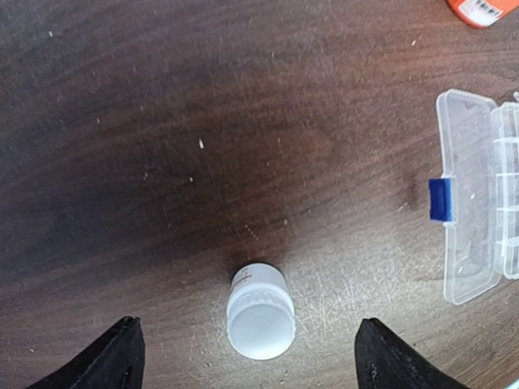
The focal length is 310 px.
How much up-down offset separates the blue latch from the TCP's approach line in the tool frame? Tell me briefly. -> A correction of 2.1 cm up.
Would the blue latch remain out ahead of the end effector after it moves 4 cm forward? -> Yes
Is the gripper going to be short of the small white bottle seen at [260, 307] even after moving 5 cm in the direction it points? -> No
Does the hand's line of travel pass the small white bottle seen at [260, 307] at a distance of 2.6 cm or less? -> Yes
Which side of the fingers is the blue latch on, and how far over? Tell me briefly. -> About 10.8 cm to the right, I think.
